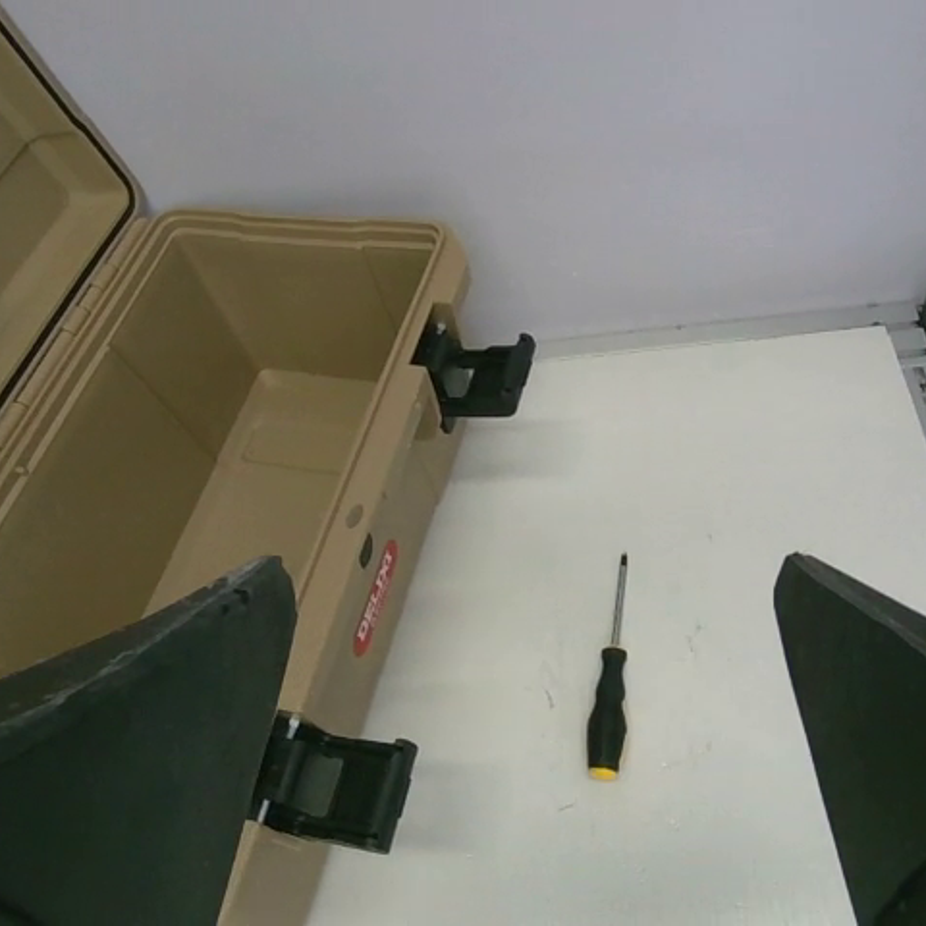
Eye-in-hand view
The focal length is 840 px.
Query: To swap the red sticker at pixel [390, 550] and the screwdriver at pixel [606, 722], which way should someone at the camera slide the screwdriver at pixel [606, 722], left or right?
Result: left
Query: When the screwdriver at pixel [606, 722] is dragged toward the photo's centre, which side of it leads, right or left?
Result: left
